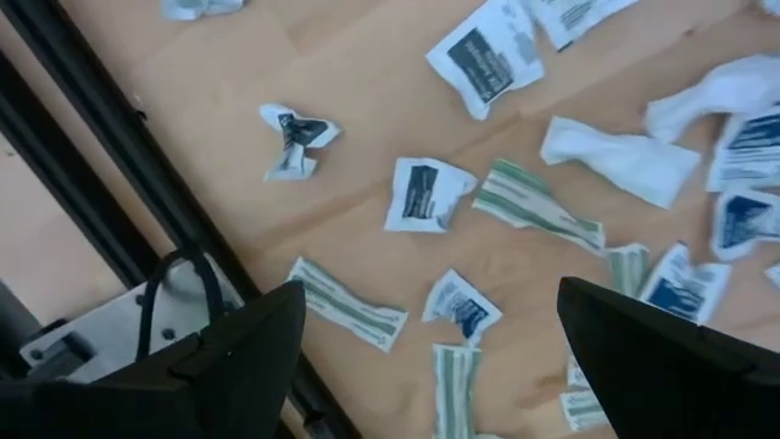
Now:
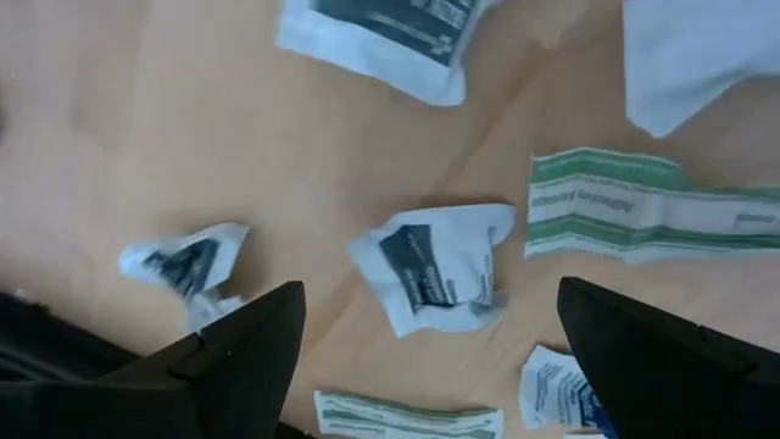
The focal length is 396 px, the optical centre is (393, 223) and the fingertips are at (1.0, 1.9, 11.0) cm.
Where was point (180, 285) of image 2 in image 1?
[286, 138]
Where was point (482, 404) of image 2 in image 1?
[398, 305]
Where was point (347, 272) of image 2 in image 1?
[384, 177]
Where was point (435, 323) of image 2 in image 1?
[412, 226]
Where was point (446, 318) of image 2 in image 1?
[419, 225]
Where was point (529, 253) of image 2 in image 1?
[475, 205]
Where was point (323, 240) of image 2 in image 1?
[375, 153]
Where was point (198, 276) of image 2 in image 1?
[308, 136]
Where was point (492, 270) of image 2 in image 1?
[455, 206]
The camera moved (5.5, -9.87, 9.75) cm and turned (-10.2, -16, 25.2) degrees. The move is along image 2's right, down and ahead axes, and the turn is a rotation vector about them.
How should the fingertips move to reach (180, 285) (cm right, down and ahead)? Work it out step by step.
In image 1: (286, 138)
Lens distortion: small
Corrected for the turn = (286, 138) rotated by (10.2, 16, -25.2) degrees = (353, 99)
Parallax in y = 99 − 285 = -186 px
Pixels from centre = 99 − 223 = -124 px
Depth = (focal length × move down − pixels from centre × move ahead) ÷ parallax = (396 × (-9.87) − (-124) × 9.75) ÷ (-186) = (-3908.52 − (-1209)) ÷ (-186) = -2699.52 ÷ (-186) = 14.5 cm
Right of the camera = (x − centre x) × depth ÷ focal length = (180 − 393) × 14.5 ÷ 396 = -7.8 cm
Down from the camera = (y − centre y) × depth ÷ focal length = (285 − 223) × 14.5 ÷ 396 = 2.3 cm
Offset = (right, down, depth) − fingertips = (-7.8, 2.3, 14.5) − (1.0, 1.9, 11.0) = (-8.8, 0.4, 3.5) cm
Between the fingers? no
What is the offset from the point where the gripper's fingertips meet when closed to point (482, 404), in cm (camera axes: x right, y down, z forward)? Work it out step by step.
In image 1: (398, 305)
Lens distortion: small
Corrected for the turn = (398, 305) rotated by (10.2, 16, -25.2) degrees = (528, 203)
Parallax in y = 203 − 404 = -201 px
Pixels from centre = 203 − 223 = -20 px
Depth = (focal length × move down − pixels from centre × move ahead) ÷ parallax = (396 × (-9.87) − (-20) × 9.75) ÷ (-201) = (-3908.52 − (-195)) ÷ (-201) = -3713.52 ÷ (-201) = 18.5 cm
Right of the camera = (x − centre x) × depth ÷ focal length = (482 − 393) × 18.5 ÷ 396 = 4.2 cm
Down from the camera = (y − centre y) × depth ÷ focal length = (404 − 223) × 18.5 ÷ 396 = 8.5 cm
Offset = (right, down, depth) − fingertips = (4.2, 8.5, 18.5) − (1.0, 1.9, 11.0) = (3.2, 6.6, 7.5) cm
Between the fingers? no
